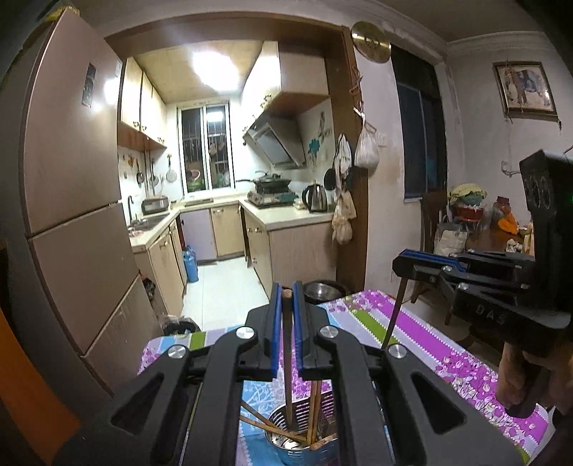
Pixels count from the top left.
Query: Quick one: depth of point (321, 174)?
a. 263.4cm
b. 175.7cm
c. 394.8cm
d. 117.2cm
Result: b. 175.7cm
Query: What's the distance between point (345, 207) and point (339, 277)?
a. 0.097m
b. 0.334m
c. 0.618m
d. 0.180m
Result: c. 0.618m
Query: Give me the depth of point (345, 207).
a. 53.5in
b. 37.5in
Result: a. 53.5in
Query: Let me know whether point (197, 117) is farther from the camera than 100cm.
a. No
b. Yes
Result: b. Yes
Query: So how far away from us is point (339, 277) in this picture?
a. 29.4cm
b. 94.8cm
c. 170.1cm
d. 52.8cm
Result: c. 170.1cm
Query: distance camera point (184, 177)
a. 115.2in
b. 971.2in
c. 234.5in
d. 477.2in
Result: a. 115.2in
